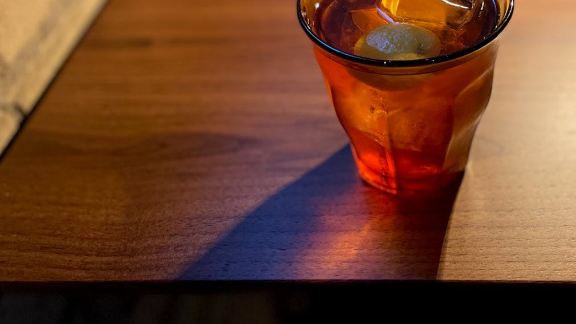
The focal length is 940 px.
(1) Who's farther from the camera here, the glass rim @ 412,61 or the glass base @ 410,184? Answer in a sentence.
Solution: Measured from the camera, the farther of the glass rim @ 412,61 and the glass base @ 410,184 is the glass base.
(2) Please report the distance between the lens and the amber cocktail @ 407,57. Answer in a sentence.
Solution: In this image, the depth of the amber cocktail @ 407,57 is roughly 38.5 cm.
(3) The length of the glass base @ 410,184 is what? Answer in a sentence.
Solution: The physical length of the glass base @ 410,184 comes to roughly 4.5 cm.
